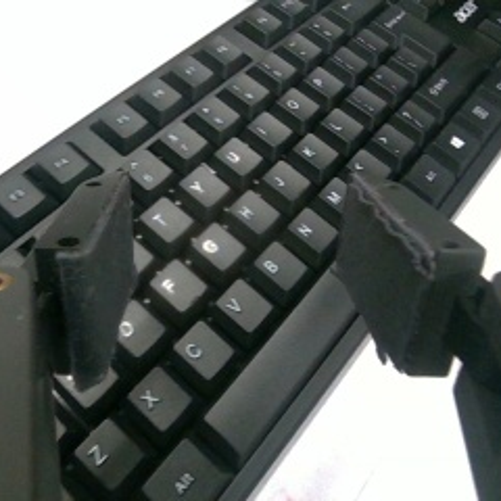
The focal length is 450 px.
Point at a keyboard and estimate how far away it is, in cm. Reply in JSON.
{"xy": [328, 88], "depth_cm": 18.8}
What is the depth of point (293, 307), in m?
0.148
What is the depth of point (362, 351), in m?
0.158
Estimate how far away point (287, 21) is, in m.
0.204
